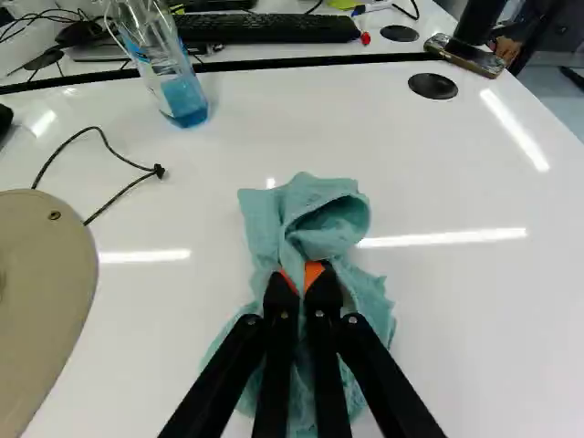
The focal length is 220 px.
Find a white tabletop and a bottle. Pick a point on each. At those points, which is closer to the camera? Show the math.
White tabletop: pixel (494, 302), depth ≈ 21.1 cm
Bottle: pixel (179, 86), depth ≈ 29.8 cm
Comparison: 21.1 < 29.8
Closer to the camera: white tabletop
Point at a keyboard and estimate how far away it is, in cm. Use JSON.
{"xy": [274, 29], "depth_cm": 46.4}
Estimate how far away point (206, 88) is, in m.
0.401
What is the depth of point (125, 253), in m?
0.236
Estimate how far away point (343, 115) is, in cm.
36.0
